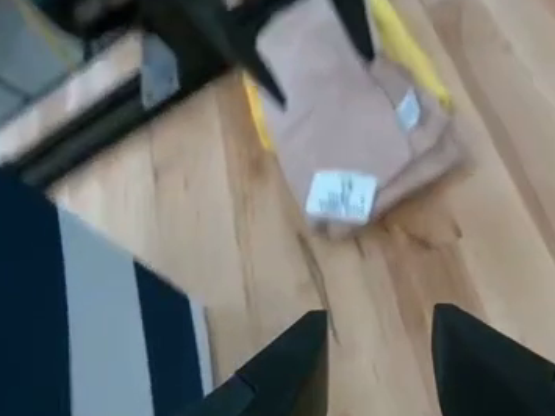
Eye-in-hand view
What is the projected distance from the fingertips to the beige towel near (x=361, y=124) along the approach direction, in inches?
Still 11.9 inches.
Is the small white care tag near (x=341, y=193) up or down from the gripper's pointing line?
It's down.
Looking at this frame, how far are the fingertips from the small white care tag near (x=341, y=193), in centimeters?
I'd put it at 27.1 centimeters.
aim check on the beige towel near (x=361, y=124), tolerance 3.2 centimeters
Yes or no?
Yes
